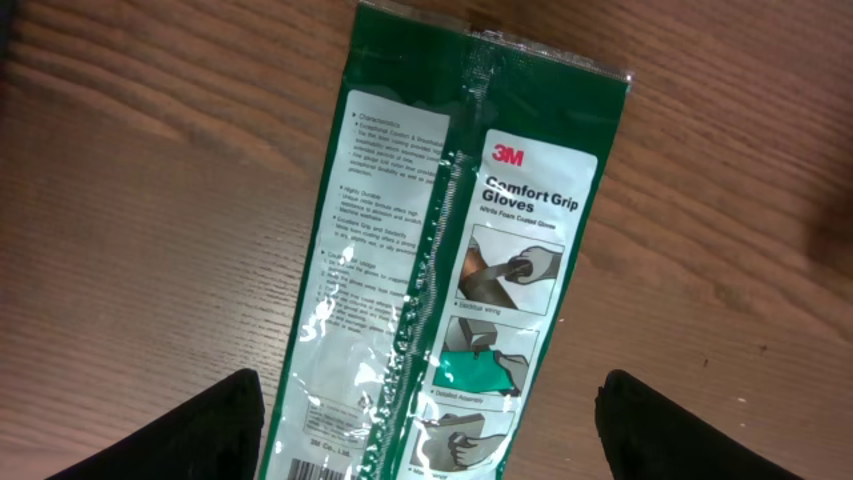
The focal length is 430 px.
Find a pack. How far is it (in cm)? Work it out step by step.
Pixel: (477, 112)
Edge pixels: (313, 238), (564, 292)
Apparent span = sqrt((564 - 313)^2 + (292 - 238)^2) = 257 px
True span: about 13.4 cm
Depth = focal length * true span / apparent span = 430 * 13.4 / 257 = 22.4 cm
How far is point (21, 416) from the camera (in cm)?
22.9
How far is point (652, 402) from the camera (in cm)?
7.6
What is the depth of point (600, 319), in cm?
25.1
